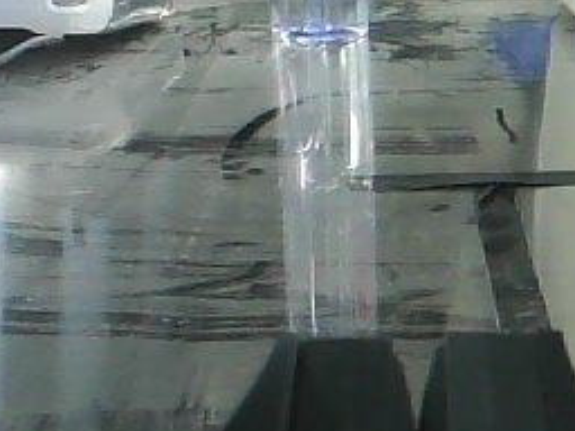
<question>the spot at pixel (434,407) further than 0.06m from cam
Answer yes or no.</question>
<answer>yes</answer>
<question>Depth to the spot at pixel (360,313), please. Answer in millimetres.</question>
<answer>approx. 347mm</answer>
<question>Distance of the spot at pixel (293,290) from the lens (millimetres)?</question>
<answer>approx. 362mm</answer>
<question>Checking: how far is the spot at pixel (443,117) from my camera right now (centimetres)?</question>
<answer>approx. 51.7cm</answer>
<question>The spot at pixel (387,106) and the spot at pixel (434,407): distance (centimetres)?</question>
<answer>approx. 45.0cm</answer>
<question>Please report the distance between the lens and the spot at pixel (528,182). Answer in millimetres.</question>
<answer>approx. 436mm</answer>
